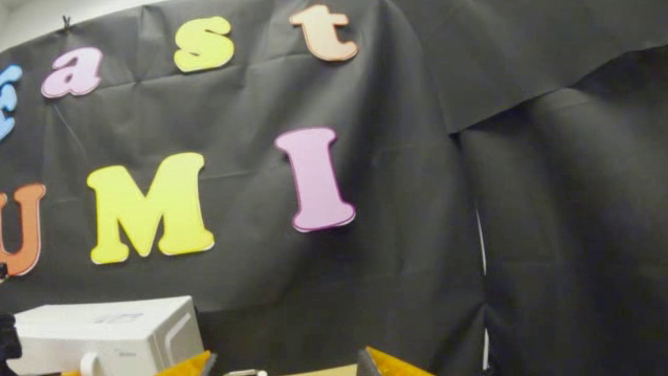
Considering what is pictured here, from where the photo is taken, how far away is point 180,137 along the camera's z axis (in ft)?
2.898

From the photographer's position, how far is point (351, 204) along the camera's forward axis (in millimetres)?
921

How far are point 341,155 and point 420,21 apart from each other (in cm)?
63.3

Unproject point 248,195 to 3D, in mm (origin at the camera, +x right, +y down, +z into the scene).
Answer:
(-225, 20, 880)

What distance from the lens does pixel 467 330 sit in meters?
0.897

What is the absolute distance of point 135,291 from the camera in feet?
2.466

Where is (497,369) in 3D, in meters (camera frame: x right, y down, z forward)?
(0.537, 0.592, 0.809)

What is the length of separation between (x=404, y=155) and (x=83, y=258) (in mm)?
976

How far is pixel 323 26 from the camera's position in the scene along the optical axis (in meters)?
1.035

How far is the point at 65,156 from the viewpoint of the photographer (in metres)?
0.777

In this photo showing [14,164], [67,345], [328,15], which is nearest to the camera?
[67,345]

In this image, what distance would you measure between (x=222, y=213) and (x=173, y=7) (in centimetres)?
87.2

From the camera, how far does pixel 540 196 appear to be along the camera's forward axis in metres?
0.705

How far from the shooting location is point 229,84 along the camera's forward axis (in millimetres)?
933

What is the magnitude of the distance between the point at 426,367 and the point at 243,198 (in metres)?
0.779

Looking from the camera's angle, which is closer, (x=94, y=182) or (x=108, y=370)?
(x=108, y=370)

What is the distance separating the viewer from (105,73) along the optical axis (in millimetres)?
862

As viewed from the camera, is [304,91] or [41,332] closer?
[41,332]

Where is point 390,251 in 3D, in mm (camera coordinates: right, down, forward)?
(159, 196, 917)

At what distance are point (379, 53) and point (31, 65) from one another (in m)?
1.229

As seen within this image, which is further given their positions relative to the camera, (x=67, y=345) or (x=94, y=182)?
(x=94, y=182)

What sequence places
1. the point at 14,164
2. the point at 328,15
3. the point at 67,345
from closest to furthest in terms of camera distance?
the point at 67,345, the point at 14,164, the point at 328,15

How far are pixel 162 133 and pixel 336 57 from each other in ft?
1.950
